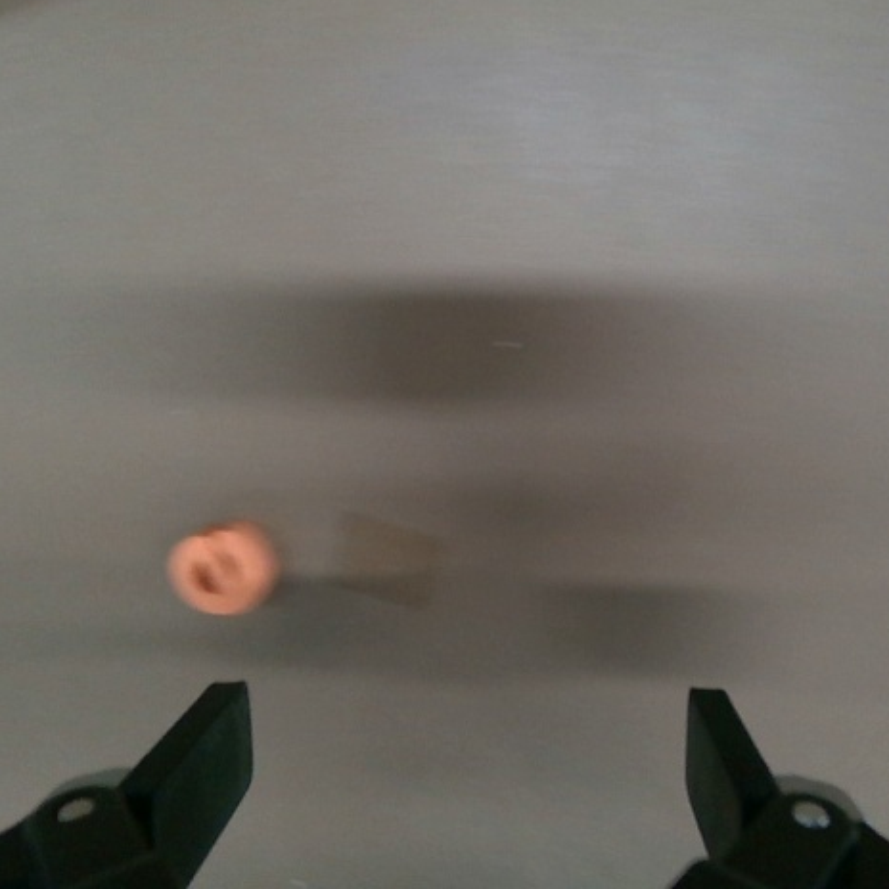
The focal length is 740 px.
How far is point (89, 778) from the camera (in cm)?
23.4
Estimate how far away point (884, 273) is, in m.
0.19
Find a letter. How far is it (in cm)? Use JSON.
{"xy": [221, 568], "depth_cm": 20.7}
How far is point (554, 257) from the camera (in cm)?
18.8
